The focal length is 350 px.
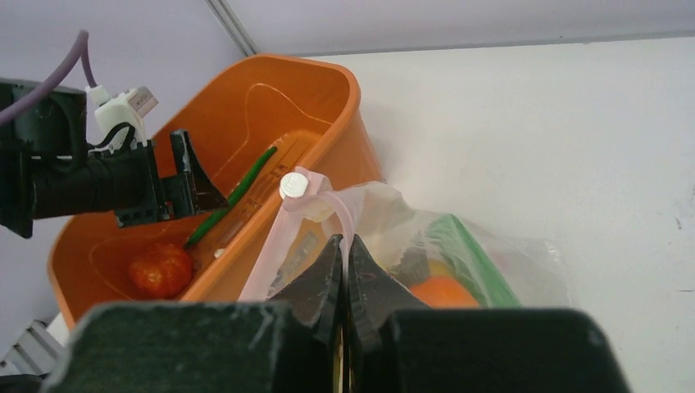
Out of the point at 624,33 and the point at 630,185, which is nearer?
the point at 630,185

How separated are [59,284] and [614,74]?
723 millimetres

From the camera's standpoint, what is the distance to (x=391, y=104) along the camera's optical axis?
1.986ft

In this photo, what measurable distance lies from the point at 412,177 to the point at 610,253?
0.788ft

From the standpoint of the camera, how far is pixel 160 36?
72.3cm

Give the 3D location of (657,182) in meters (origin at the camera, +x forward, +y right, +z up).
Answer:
(0.367, 0.325, 0.018)

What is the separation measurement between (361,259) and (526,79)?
1.717 feet

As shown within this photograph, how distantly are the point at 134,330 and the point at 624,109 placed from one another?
553 millimetres

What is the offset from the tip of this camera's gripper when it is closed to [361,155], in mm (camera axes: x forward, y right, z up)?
(267, 16, 70)

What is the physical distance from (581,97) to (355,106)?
1.058 ft

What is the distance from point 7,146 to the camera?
275mm

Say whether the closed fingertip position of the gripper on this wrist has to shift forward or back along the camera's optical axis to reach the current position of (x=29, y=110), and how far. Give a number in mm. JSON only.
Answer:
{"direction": "forward", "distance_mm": 131}

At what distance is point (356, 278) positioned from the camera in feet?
0.311

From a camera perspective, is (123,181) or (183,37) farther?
(183,37)

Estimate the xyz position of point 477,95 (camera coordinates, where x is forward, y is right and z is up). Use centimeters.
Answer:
(53.9, 19.8, 16.0)

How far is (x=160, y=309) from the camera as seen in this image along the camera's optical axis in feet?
0.110

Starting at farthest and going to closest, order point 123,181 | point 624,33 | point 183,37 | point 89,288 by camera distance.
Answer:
point 183,37 > point 624,33 > point 89,288 > point 123,181

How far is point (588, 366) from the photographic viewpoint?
30 millimetres

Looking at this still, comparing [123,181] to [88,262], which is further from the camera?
[88,262]

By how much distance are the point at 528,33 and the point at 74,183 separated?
2.112 feet

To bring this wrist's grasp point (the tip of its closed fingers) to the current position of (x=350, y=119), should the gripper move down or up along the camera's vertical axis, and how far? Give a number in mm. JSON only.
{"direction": "up", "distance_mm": 100}

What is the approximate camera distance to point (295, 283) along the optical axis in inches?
3.61

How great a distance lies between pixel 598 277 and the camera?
33.8cm

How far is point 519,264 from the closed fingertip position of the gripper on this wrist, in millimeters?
294

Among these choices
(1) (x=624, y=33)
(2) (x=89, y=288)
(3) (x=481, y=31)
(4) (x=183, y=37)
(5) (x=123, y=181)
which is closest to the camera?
(5) (x=123, y=181)

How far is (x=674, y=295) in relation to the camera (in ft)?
1.012

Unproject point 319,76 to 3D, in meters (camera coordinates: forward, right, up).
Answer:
(0.440, -0.036, 0.154)
